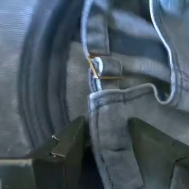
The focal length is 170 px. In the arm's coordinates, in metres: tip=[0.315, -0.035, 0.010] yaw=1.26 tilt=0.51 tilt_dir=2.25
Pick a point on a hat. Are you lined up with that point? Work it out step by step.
Hat: pixel (107, 141)
Where the gripper would land: (112, 125)
Offset right in the picture ≈ -0.007 m
Offset up in the picture ≈ -0.008 m
Picture right, in the arm's axes = (cos(yaw), sin(yaw)) = (cos(1.26), sin(1.26)) = (0.306, 0.952)
Picture up, in the arm's axes = (-sin(yaw), cos(yaw)) = (-0.952, 0.306)
Move = offset right × picture right + offset up × picture up = -0.007 × (0.306, 0.952) + (-0.008) × (-0.952, 0.306) = (0.005, -0.009) m
Target = tip + move = (0.315, -0.035) + (0.005, -0.009) = (0.320, -0.044) m
Length of the move = √(0.005² + (-0.009)²) = 0.010 m
Lined up (within 0.02 m)? 0.010 < 0.02, so yes
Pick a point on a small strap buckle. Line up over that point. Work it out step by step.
Small strap buckle: pixel (104, 68)
Where the gripper would land: (112, 125)
Offset right in the picture ≈ -0.008 m
Offset up in the picture ≈ 0.035 m
Picture right, in the arm's axes = (cos(yaw), sin(yaw)) = (cos(1.26), sin(1.26)) = (0.306, 0.952)
Picture up, in the arm's axes = (-sin(yaw), cos(yaw)) = (-0.952, 0.306)
Move = offset right × picture right + offset up × picture up = -0.008 × (0.306, 0.952) + 0.035 × (-0.952, 0.306) = (-0.036, 0.003) m
Target = tip + move = (0.315, -0.035) + (-0.036, 0.003) = (0.279, -0.032) m
Length of the move = √((-0.036)² + 0.003²) = 0.036 m
Lined up to begin with (within 0.02 m)? 0.036 ≥ 0.02, so no
